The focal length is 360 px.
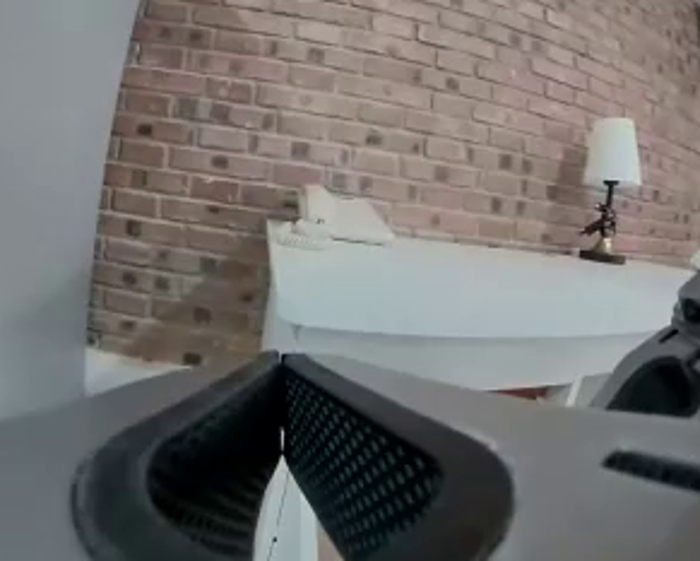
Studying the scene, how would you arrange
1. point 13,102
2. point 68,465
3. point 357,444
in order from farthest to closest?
point 13,102, point 357,444, point 68,465

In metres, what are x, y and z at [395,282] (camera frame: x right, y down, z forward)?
(0.046, 0.003, 0.377)

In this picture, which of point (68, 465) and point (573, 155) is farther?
point (573, 155)

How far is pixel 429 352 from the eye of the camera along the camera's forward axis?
1.104ft

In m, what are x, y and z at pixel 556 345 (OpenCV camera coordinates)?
(0.214, 0.074, 0.376)

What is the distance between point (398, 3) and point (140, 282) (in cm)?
93.1

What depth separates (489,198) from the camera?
3.057 feet

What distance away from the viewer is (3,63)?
0.231 m

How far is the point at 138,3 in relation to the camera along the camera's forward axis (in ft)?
1.723

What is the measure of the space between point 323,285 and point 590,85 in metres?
1.159

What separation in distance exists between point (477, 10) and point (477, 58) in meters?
0.142

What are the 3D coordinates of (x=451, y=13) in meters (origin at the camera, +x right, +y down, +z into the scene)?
(0.297, -0.666, 0.780)

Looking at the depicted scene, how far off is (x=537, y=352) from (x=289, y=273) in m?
0.260

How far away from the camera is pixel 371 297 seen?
30.8cm

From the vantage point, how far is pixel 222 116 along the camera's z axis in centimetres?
70.3

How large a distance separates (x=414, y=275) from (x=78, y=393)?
0.756 meters

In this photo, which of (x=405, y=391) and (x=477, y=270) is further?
(x=477, y=270)

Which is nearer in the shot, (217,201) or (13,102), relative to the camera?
(13,102)

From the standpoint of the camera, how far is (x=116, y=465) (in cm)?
5.2

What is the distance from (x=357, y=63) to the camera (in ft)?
2.466

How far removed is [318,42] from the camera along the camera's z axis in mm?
714

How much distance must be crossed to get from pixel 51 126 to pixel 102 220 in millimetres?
357

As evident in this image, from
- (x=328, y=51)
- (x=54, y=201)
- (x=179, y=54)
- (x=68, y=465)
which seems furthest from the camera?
(x=328, y=51)
